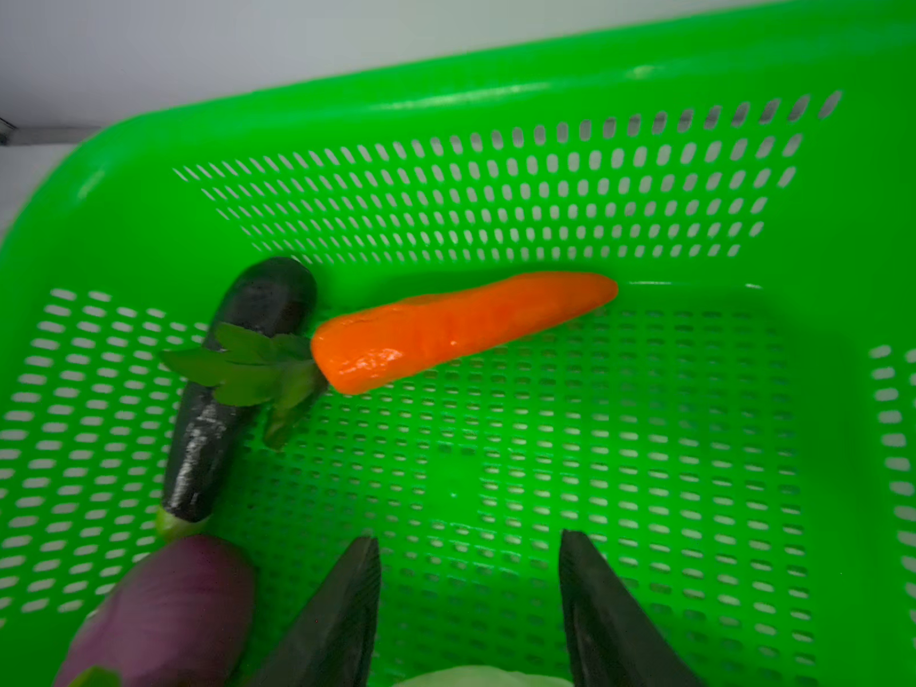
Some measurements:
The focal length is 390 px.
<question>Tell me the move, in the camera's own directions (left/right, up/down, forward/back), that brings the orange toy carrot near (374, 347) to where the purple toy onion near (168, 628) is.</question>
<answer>6.7 cm left, 9.5 cm down, 3.4 cm back.</answer>
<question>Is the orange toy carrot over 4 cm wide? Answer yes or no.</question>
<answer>No.</answer>
